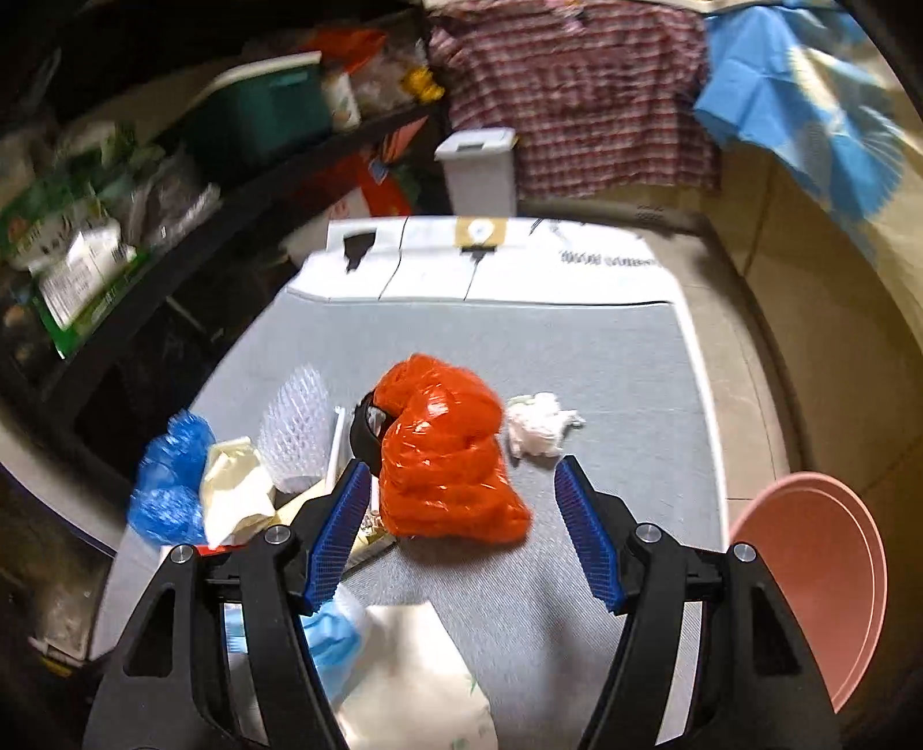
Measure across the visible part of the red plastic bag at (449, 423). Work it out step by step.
Physical size ≈ 8.1 cm
Edge pixels: (445, 363), (457, 535)
Size in pixels = √((457 - 445)² + (535 - 363)²) = 172 px
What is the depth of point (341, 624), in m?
0.12
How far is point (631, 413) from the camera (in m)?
0.22
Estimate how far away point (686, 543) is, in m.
0.16
